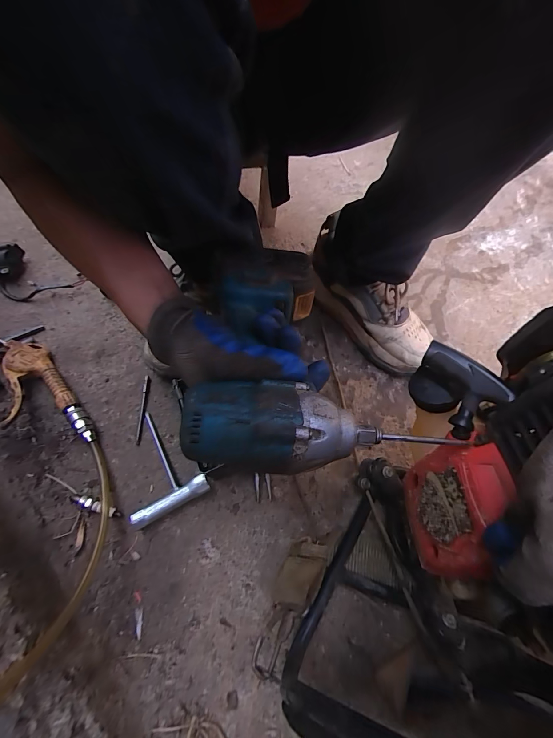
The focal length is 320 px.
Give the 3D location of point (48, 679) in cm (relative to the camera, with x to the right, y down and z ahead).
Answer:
(-17.2, 23.4, 24.3)

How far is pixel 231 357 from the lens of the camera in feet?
0.78

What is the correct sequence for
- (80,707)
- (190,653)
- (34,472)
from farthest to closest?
1. (34,472)
2. (190,653)
3. (80,707)

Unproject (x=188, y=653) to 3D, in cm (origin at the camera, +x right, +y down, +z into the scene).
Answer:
(-8.8, 28.4, 32.2)

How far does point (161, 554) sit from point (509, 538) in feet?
1.12

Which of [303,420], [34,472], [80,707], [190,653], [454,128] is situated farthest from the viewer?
[34,472]

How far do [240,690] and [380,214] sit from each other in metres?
0.52

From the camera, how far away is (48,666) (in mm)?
250

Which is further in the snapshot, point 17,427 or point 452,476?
point 17,427

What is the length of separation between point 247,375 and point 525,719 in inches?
15.73

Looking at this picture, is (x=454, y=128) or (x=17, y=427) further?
(x=17, y=427)

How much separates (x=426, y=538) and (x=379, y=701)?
0.19 m

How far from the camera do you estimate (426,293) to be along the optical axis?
652 millimetres

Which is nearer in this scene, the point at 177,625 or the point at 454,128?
the point at 454,128

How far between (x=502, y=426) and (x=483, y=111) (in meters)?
0.25

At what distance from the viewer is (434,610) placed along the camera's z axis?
12.68 inches

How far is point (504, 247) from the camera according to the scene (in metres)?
0.76

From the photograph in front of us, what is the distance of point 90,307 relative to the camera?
1.750ft

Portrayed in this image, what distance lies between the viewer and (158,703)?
293 mm

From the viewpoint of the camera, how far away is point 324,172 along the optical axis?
81.5 centimetres

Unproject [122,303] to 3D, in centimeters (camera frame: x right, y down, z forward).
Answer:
(-13.7, -5.8, 28.7)

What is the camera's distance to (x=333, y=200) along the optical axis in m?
0.76

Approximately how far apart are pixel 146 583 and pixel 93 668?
0.255ft
